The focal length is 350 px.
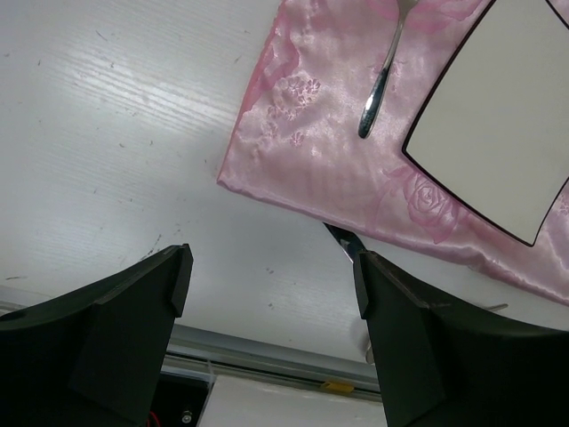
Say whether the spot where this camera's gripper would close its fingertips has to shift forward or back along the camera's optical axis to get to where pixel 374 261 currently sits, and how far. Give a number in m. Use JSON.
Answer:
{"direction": "back", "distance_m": 0.022}

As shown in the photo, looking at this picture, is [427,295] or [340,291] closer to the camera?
[427,295]

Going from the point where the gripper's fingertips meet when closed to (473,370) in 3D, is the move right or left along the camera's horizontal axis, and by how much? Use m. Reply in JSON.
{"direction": "right", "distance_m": 0.039}

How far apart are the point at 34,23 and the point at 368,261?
0.331m

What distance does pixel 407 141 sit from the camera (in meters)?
0.364

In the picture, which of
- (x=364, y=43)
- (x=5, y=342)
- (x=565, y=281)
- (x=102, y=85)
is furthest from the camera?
(x=565, y=281)

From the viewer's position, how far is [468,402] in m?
0.065

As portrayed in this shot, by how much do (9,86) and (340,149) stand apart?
0.299 meters

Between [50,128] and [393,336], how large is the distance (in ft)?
1.082

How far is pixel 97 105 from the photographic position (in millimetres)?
306

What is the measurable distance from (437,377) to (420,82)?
348mm

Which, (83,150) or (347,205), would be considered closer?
(83,150)

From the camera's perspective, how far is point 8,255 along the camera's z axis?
31.8 centimetres

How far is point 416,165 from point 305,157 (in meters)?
0.118

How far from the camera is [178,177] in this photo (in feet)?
1.096

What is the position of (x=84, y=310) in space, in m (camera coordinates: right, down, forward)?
(-0.046, 0.022, 0.079)

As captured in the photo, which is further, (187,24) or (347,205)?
(347,205)

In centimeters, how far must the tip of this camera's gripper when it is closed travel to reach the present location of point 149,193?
22.3

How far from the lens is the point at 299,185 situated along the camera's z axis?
1.153 feet

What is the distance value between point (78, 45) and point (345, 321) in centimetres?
38.2

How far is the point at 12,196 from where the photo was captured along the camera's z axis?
30.8 centimetres

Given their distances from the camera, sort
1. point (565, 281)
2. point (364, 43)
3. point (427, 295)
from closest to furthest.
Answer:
point (427, 295) < point (364, 43) < point (565, 281)

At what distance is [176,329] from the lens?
1.208 ft

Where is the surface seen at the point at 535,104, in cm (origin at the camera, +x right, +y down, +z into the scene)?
(28.2, -12.6, 38.8)

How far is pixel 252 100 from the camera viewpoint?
32.7 cm

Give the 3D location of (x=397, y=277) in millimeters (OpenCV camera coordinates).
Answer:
(35, 19, 108)

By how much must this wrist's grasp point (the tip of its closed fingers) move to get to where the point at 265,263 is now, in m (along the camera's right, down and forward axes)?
(-0.014, 0.033, 0.223)
